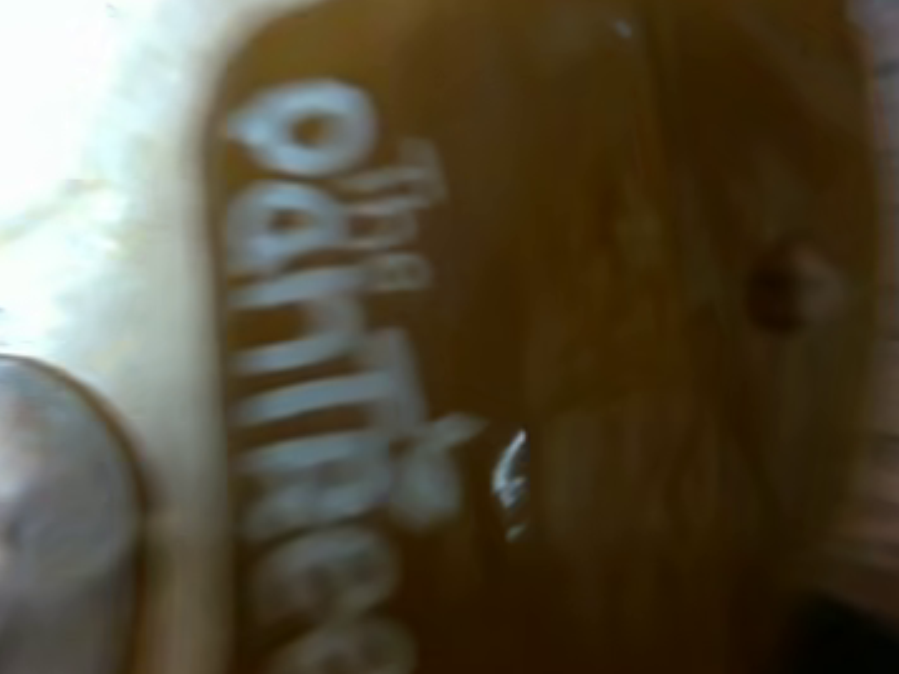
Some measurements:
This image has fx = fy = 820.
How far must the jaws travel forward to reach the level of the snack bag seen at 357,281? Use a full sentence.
The forward offset of the snack bag seen at 357,281 from the gripper's fingertips along the gripper's pointing direction is 13 millimeters.

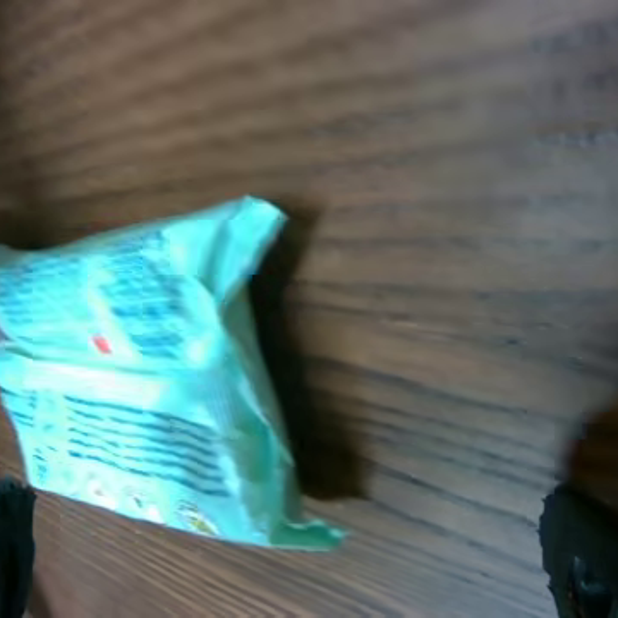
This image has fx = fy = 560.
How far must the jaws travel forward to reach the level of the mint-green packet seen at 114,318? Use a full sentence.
The forward offset of the mint-green packet seen at 114,318 from the gripper's fingertips along the gripper's pointing direction is 34 millimeters.

